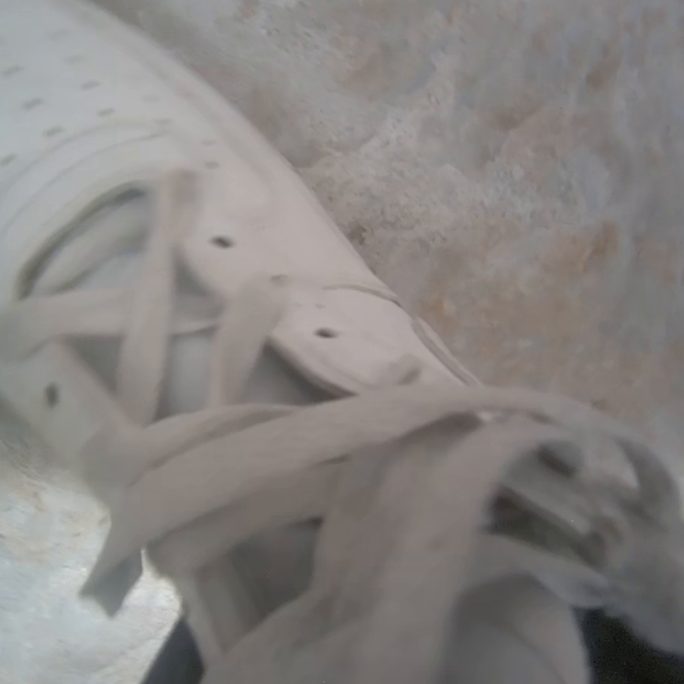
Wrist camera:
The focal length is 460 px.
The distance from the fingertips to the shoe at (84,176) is 88 mm.
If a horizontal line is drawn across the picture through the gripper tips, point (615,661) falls below it.
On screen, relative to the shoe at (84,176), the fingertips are lower.
